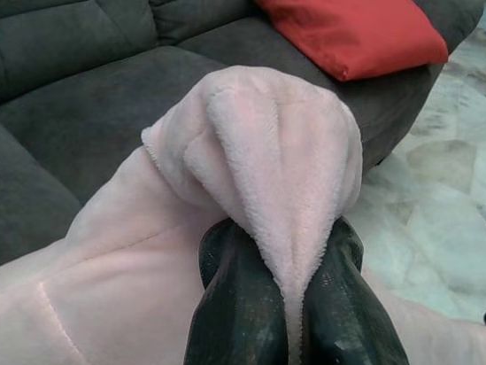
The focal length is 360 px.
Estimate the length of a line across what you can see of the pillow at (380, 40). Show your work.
Actual size: about 39.8 cm
Opposite edges: (289, 40), (443, 40)
Size in the image = 443 - 289 = 154 px
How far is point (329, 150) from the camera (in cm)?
7.7
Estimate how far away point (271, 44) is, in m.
0.878
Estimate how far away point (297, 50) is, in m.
0.865
